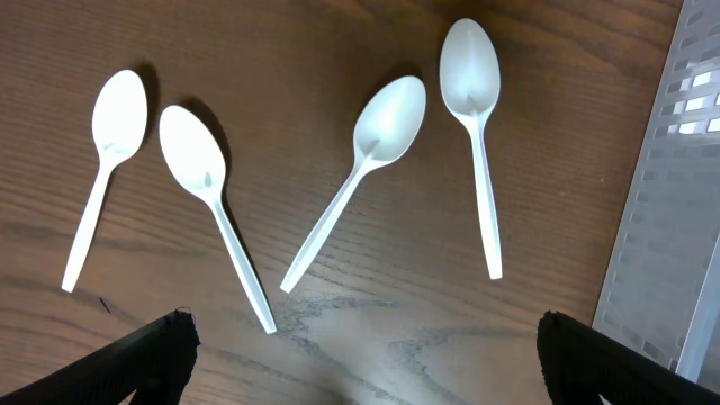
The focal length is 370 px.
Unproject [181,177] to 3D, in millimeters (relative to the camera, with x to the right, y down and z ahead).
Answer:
(-121, -17, 243)

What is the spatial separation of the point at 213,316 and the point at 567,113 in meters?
0.281

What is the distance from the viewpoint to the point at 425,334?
0.845 ft

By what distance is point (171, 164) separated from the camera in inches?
9.49

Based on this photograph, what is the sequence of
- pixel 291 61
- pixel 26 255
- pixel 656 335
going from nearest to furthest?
pixel 656 335 → pixel 291 61 → pixel 26 255

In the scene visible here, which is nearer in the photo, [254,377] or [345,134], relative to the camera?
[345,134]

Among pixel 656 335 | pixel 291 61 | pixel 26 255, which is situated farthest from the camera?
pixel 26 255

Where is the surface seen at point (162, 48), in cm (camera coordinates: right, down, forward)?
(-13.5, -10.4, 24.5)

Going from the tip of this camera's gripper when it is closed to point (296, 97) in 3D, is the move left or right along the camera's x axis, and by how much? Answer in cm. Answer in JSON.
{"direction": "left", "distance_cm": 4.3}

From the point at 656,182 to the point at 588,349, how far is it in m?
0.197

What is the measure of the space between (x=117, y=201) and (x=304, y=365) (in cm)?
17.7

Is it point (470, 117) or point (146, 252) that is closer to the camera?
point (470, 117)

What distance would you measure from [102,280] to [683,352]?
35.3cm

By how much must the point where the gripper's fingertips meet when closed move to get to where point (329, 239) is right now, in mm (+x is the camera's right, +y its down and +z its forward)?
(-22, -9, 158)

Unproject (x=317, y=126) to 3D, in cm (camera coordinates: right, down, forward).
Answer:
(-3.0, -5.1, 24.5)

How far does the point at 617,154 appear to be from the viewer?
0.239 m

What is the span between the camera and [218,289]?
261mm

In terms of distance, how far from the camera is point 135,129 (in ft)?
0.792

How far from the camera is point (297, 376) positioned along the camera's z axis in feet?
0.871

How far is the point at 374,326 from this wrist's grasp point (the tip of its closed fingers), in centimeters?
17.2

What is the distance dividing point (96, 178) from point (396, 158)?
0.211m

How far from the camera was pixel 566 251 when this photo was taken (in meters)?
0.247

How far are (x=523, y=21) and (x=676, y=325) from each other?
192mm

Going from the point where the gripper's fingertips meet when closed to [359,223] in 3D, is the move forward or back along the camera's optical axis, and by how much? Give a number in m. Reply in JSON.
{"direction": "forward", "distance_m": 0.156}

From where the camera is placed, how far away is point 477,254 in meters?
0.250

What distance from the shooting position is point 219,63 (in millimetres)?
244
